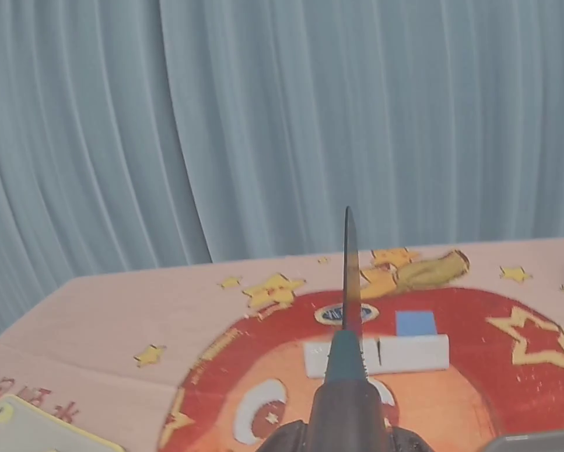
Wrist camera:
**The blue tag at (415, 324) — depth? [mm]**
258 mm.

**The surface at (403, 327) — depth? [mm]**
257 mm.

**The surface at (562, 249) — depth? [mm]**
312 mm.

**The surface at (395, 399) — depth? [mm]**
184 mm.

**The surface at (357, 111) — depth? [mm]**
840 mm.

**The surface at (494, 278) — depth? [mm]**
293 mm.

